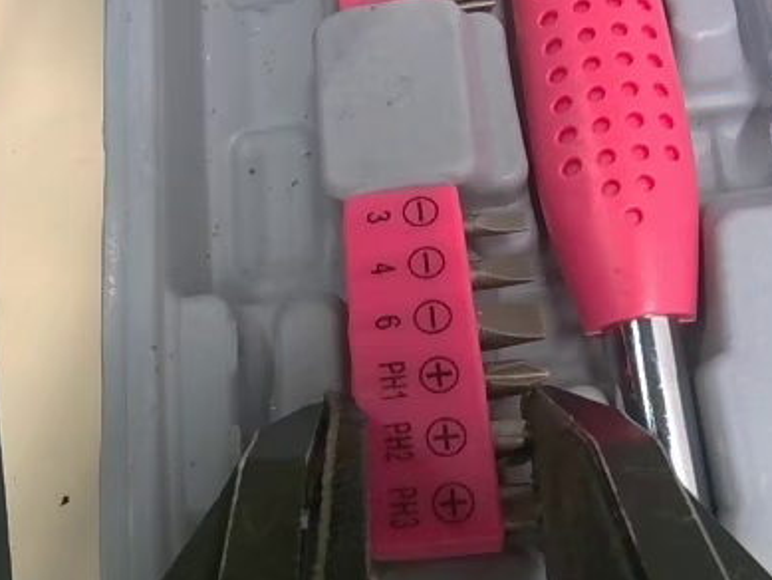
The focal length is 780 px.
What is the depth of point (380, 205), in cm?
11.0
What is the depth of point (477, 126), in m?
0.111
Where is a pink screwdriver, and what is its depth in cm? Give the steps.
Pixel: (610, 136)
Opposite edges: (537, 183), (694, 160)
Size in pixels = sqrt((694 - 537)^2 + (183 - 160)^2) = 159 px
Physical size: about 2.1 cm
Depth = focal length * physical size / size in pixels = 780 * 2.1 / 159 = 10.3 cm
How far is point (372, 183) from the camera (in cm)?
11.1
